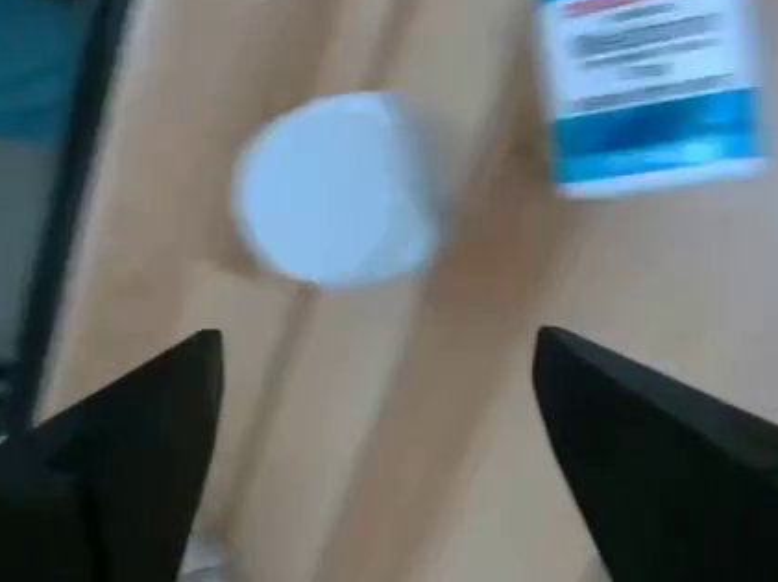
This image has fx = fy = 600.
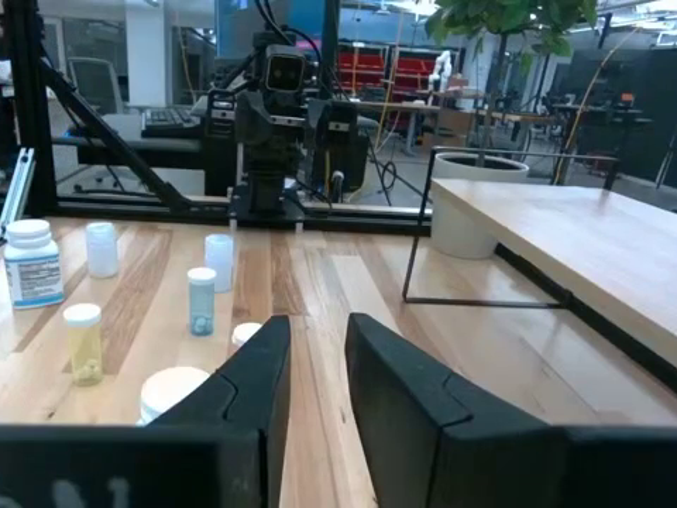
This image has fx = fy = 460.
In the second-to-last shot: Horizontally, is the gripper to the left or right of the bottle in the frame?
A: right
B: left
B
